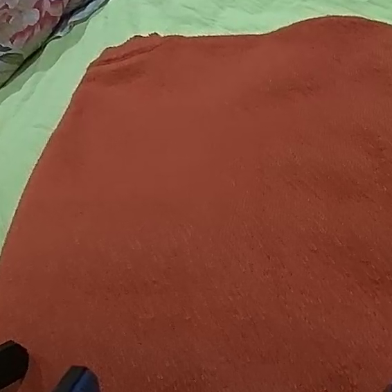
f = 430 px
Find the real distance, not the image one, between the rust-red knit at <234, 271> and the spot at pixel <248, 145>. 59 mm
farther from camera: the rust-red knit at <234, 271> or the spot at pixel <237, 167>? the spot at pixel <237, 167>
Of the two, the spot at pixel <74, 389> and the spot at pixel <215, 102>, which one is farther back? the spot at pixel <215, 102>
